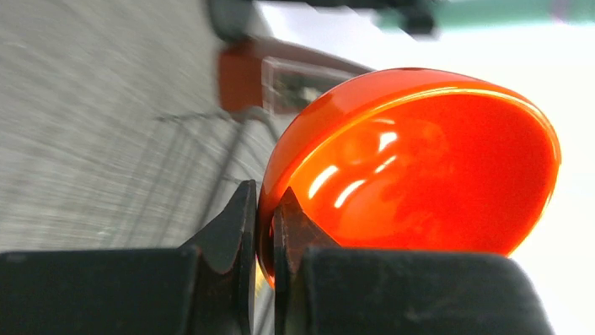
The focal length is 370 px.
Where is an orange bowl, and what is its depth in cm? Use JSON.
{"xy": [416, 159], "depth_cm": 16.2}
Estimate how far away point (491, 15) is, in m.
0.333
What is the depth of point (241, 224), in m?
0.095
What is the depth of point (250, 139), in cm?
57.1
